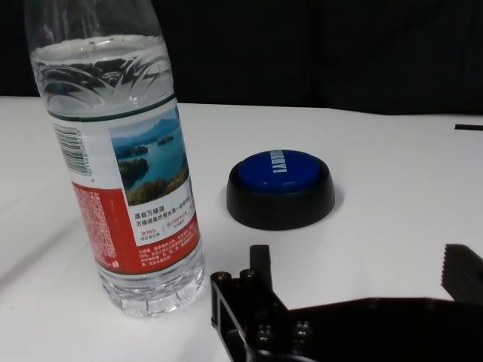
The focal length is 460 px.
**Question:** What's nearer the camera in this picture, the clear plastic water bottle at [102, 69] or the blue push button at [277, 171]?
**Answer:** The clear plastic water bottle

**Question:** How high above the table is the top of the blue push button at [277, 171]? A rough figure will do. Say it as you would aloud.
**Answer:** Four centimetres

